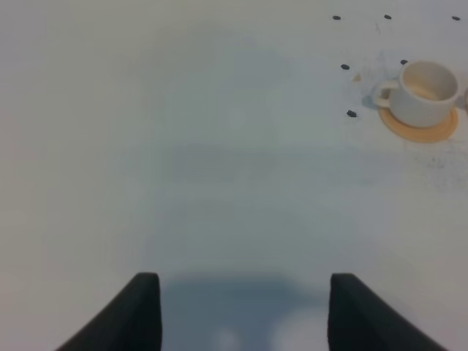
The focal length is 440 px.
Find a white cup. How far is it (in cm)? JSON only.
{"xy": [425, 91], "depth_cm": 39.8}
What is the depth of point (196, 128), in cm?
39.2
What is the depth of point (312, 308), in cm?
29.7
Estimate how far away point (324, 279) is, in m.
0.309
